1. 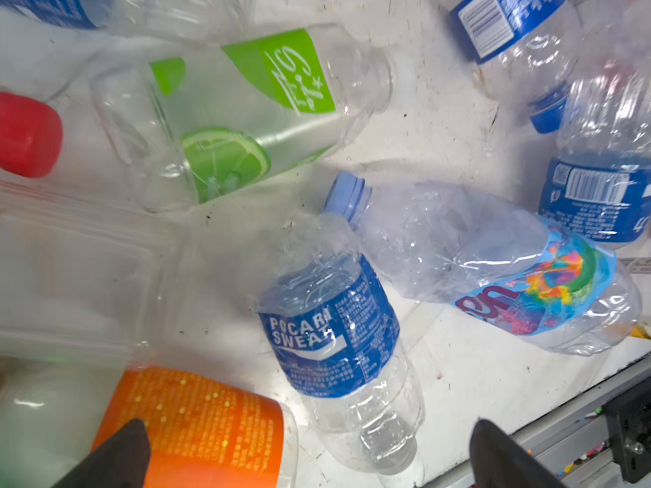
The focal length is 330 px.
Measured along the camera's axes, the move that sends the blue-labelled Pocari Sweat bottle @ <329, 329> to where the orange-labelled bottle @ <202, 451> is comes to 5.3 centimetres to the left, 4.5 centimetres down and 1.1 centimetres back.
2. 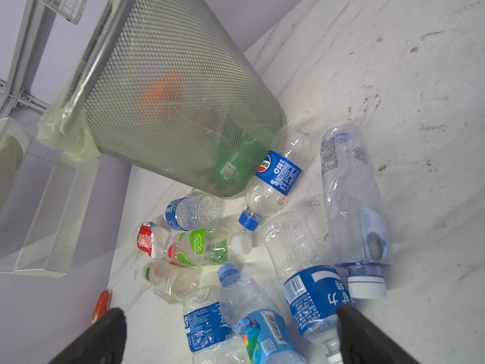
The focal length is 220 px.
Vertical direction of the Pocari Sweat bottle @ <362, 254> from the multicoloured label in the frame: up
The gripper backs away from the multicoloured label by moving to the left.
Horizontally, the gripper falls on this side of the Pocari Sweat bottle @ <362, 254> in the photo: left
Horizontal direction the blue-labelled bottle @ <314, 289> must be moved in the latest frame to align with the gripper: left.
